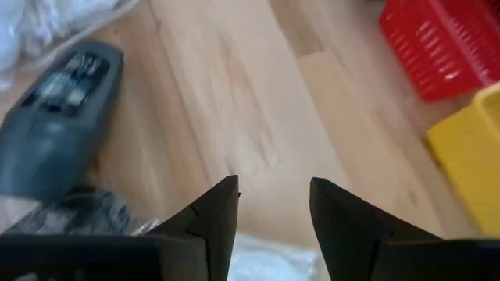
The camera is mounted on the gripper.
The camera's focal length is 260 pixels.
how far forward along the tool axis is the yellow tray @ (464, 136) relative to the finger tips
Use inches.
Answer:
2.8
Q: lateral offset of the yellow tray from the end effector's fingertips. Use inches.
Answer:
right 5.4
